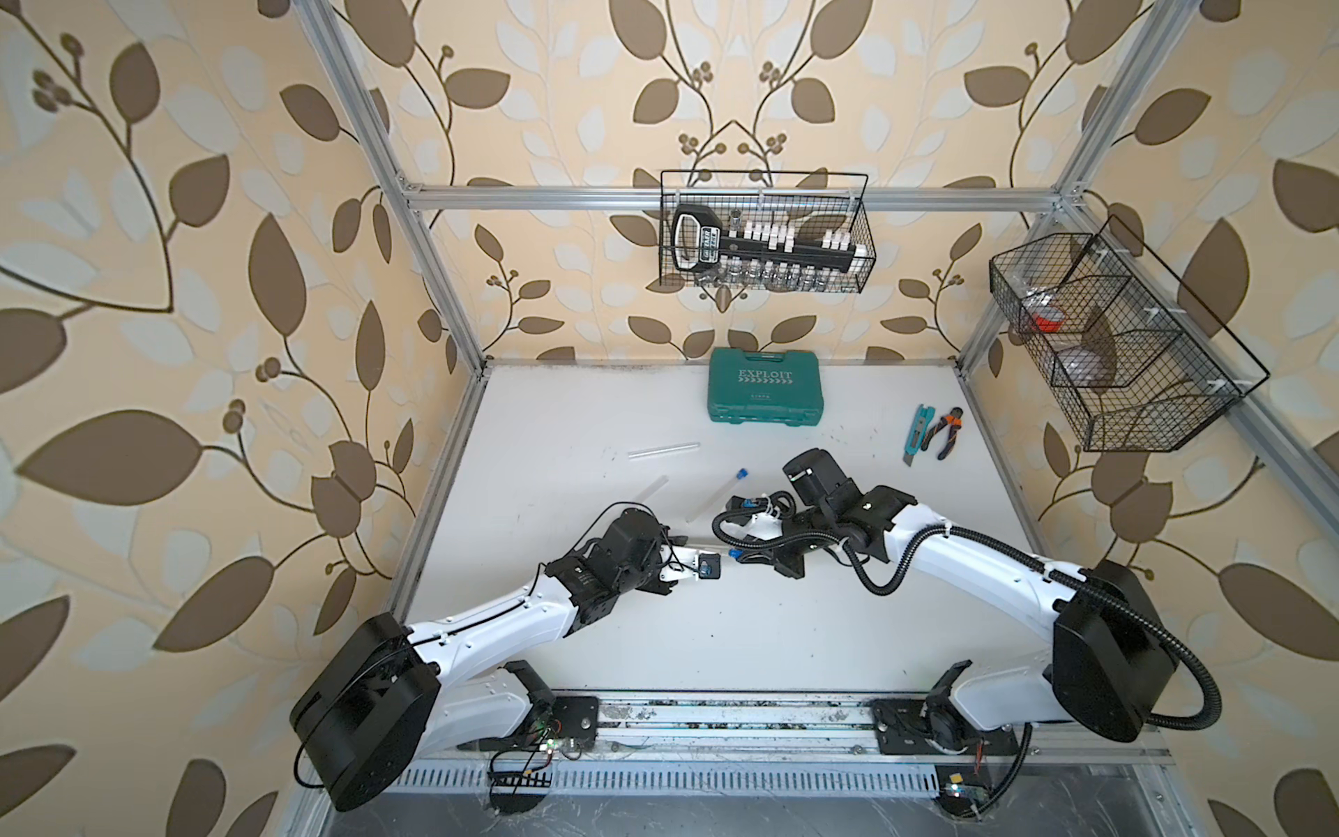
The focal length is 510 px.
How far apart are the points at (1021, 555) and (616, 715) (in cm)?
60.1
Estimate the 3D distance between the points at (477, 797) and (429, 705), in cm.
40.4
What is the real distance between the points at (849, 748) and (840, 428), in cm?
59.0
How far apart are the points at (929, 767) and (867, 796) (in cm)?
10.1
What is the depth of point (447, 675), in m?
0.45
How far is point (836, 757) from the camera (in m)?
0.73
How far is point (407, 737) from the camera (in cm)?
42.3
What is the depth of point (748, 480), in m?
1.03
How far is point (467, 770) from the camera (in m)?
0.72
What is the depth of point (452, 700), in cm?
53.4
